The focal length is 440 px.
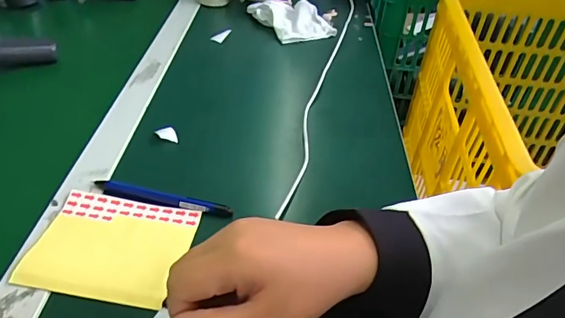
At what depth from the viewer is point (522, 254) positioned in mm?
231

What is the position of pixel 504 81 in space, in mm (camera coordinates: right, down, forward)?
(397, -138, 793)

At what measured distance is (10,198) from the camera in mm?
675

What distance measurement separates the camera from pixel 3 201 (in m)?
0.67

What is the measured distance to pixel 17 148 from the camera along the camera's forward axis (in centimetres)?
65.9

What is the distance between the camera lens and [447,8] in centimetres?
69.6

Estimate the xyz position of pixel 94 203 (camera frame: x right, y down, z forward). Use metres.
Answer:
(-0.168, 0.040, 0.387)

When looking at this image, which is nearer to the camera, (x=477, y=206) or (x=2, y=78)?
(x=477, y=206)

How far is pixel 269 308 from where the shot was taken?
22.7 cm

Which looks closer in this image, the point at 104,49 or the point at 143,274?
the point at 143,274

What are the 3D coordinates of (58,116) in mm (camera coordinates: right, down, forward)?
(-385, -73, 747)

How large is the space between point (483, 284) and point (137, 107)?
47.4 centimetres

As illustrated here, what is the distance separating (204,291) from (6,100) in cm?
53.3

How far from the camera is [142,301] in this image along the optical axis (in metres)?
0.32

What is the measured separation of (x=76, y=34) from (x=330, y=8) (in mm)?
467

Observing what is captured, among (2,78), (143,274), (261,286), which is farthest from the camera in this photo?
(2,78)

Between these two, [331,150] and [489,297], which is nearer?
[489,297]

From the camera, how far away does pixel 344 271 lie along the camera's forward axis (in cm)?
24.7

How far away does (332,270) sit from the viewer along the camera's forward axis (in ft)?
0.80

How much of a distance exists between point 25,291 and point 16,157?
0.42 meters

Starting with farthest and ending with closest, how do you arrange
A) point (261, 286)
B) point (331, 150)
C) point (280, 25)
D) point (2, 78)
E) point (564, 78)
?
point (564, 78) > point (280, 25) > point (2, 78) > point (331, 150) > point (261, 286)

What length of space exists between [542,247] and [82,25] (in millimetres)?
832

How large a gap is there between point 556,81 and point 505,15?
0.17 meters
